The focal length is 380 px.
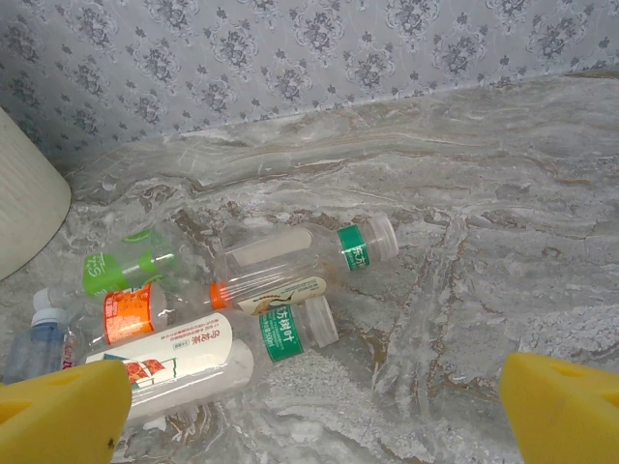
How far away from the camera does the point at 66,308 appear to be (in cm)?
35.7

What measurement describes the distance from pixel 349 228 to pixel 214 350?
0.152 meters

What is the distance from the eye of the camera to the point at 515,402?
8.7 centimetres

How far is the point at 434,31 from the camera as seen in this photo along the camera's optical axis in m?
0.470

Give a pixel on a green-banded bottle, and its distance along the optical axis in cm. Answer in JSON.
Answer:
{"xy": [300, 256], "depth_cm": 33.9}

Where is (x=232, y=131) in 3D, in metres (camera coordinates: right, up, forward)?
(-0.116, 0.149, 0.559)

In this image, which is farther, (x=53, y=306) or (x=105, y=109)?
(x=105, y=109)

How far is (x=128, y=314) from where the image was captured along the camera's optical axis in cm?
33.3

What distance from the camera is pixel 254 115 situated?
1.918 ft

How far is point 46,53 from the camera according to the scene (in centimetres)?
52.3

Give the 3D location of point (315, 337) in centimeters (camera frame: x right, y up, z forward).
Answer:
(0.4, -8.3, 29.7)

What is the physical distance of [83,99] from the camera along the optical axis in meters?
0.578

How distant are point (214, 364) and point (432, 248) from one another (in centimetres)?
22.3

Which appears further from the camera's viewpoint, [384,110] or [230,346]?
[384,110]

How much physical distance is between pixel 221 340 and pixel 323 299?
8.5 cm

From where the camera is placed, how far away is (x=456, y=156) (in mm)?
429

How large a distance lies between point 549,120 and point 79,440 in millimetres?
509
